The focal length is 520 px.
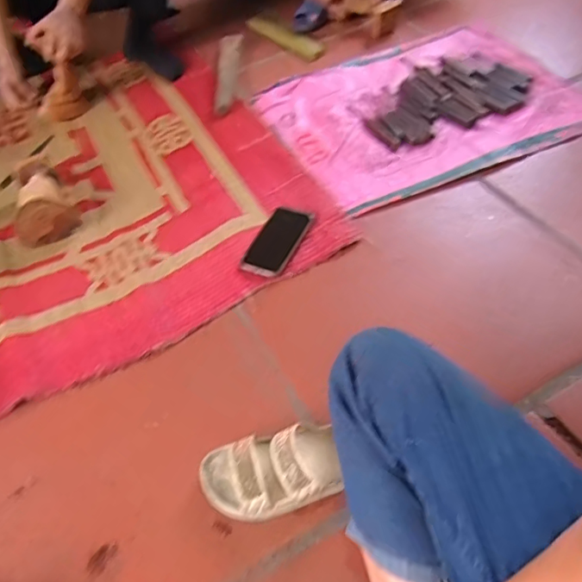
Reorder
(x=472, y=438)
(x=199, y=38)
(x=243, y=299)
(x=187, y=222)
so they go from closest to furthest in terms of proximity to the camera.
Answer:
(x=472, y=438) < (x=243, y=299) < (x=187, y=222) < (x=199, y=38)

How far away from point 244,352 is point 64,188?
0.52m

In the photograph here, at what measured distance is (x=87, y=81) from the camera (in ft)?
4.09

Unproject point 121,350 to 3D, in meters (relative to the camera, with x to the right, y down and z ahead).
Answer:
(-0.256, 0.090, 0.778)

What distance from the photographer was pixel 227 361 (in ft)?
2.52

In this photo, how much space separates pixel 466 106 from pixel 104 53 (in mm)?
925

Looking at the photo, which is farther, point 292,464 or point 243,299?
point 243,299

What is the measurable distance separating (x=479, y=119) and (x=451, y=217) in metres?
0.28

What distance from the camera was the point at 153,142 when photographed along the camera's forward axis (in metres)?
1.10

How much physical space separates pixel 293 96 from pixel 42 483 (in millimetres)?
882

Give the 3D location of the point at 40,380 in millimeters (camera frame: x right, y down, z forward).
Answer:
(-361, 129, 741)

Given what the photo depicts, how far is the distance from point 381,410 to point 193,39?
1.25m

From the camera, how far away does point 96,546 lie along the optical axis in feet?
2.00

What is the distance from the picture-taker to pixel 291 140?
3.441 feet

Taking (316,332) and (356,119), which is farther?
(356,119)

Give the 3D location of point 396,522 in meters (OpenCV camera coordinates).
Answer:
(0.089, 0.197, 0.449)

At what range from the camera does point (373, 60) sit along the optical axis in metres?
1.26

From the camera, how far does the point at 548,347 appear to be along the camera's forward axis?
79.4 cm

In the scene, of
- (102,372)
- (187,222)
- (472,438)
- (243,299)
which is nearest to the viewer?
(472,438)

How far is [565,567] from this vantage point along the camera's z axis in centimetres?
30.5

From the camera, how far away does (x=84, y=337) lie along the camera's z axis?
2.599ft

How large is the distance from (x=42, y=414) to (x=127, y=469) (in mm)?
156

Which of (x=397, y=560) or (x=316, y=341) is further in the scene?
(x=316, y=341)
